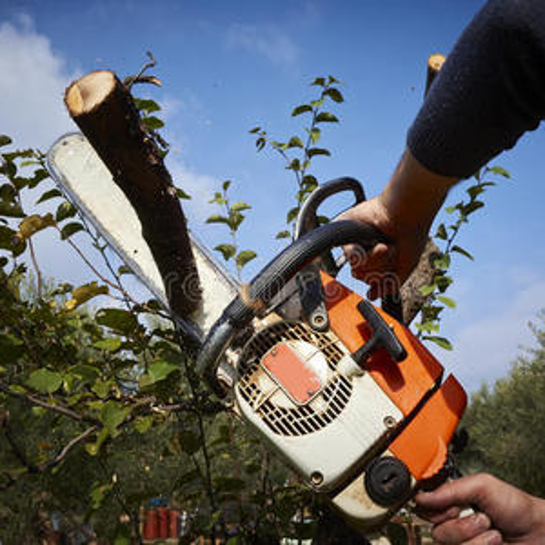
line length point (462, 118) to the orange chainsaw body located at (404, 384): 33.5 cm.
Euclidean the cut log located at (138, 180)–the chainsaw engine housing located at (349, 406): 35.3 cm.
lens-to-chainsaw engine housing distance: 68.8 cm.
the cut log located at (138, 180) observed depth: 65.6 cm.
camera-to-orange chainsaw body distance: 71.6 cm.
